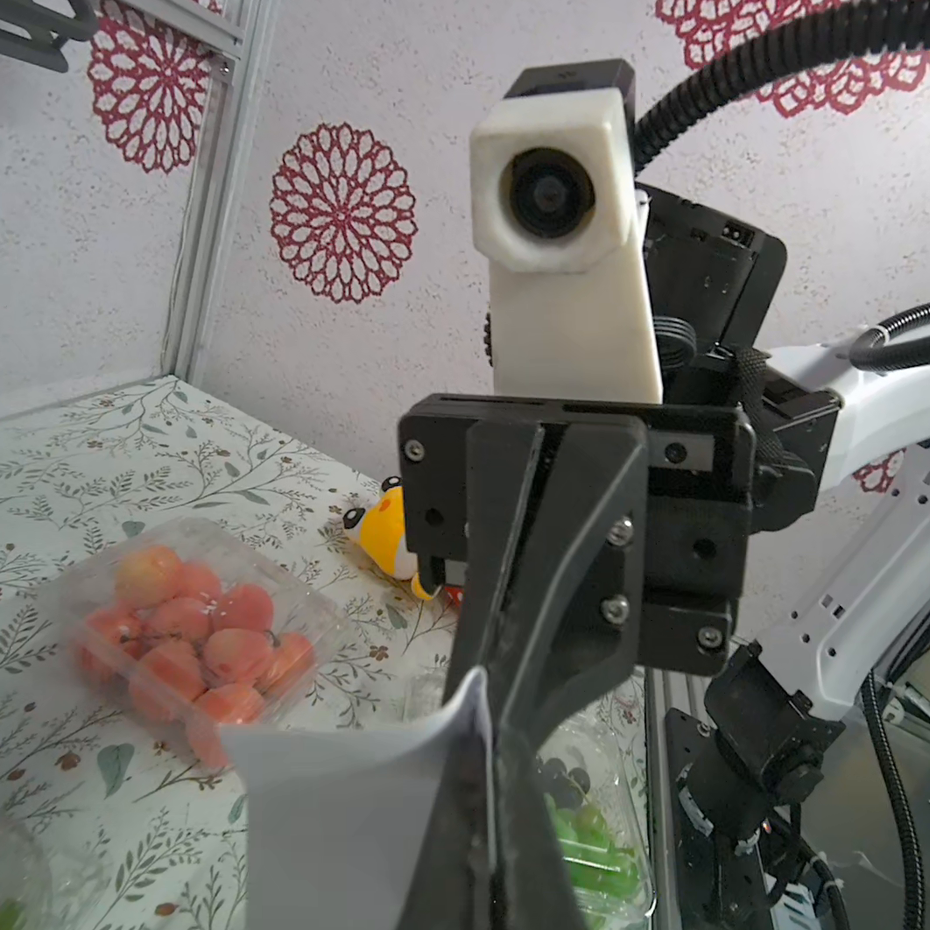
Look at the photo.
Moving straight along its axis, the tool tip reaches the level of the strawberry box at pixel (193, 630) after 238 mm.
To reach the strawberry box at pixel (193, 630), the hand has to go left.
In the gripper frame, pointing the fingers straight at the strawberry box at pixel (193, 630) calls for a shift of 209 mm to the left and 206 mm down.
